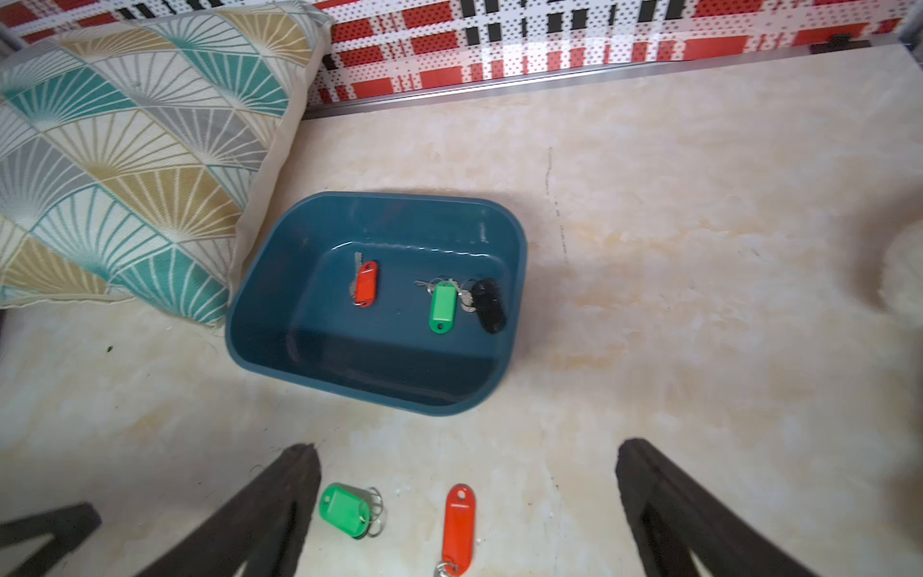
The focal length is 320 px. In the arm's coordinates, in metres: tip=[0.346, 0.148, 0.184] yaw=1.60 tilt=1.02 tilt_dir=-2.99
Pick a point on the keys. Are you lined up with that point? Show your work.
Keys: pixel (442, 307)
Spot straight below the gripper: (512, 482)
Offset right in the image ≈ -0.055 m
Offset up in the image ≈ 0.133 m
Image right, in the arm's axes = (cos(yaw), sin(yaw)) = (cos(1.60), sin(1.60)) = (-0.029, 1.000)
Image up, in the arm's axes = (-sin(yaw), cos(yaw)) = (-1.000, -0.029)
Move = offset right · image right + offset up · image up = -0.055 · (-0.029, 1.000) + 0.133 · (-1.000, -0.029) = (-0.131, -0.059) m
New position = tip + move = (0.346, 0.148) + (-0.131, -0.059) = (0.215, 0.089) m
Length of the move = √((-0.131)² + (-0.059)²) = 0.144 m
Lined up (within 0.02 m)? 0.144 ≥ 0.02, so no
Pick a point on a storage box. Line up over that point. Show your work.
Storage box: pixel (279, 300)
Spot straight below the gripper: (512, 482)
Offset right in the image ≈ -0.216 m
Offset up in the image ≈ 0.144 m
Image right, in the arm's axes = (cos(yaw), sin(yaw)) = (cos(1.60), sin(1.60)) = (-0.029, 1.000)
Image up, in the arm's axes = (-sin(yaw), cos(yaw)) = (-1.000, -0.029)
Move = offset right · image right + offset up · image up = -0.216 · (-0.029, 1.000) + 0.144 · (-1.000, -0.029) = (-0.138, -0.220) m
New position = tip + move = (0.346, 0.148) + (-0.138, -0.220) = (0.208, -0.072) m
Length of the move = √((-0.138)² + (-0.220)²) = 0.260 m
Lined up to begin with (within 0.02 m)? 0.260 ≥ 0.02, so no
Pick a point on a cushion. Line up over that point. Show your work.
Cushion: pixel (125, 149)
Spot straight below the gripper: (512, 482)
Offset right in the image ≈ -0.306 m
Offset up in the image ≈ 0.230 m
Image right, in the arm's axes = (cos(yaw), sin(yaw)) = (cos(1.60), sin(1.60)) = (-0.029, 1.000)
Image up, in the arm's axes = (-sin(yaw), cos(yaw)) = (-1.000, -0.029)
Move = offset right · image right + offset up · image up = -0.306 · (-0.029, 1.000) + 0.230 · (-1.000, -0.029) = (-0.221, -0.313) m
New position = tip + move = (0.346, 0.148) + (-0.221, -0.313) = (0.125, -0.165) m
Length of the move = √((-0.221)² + (-0.313)²) = 0.383 m
Lined up to begin with (within 0.02 m)? 0.383 ≥ 0.02, so no
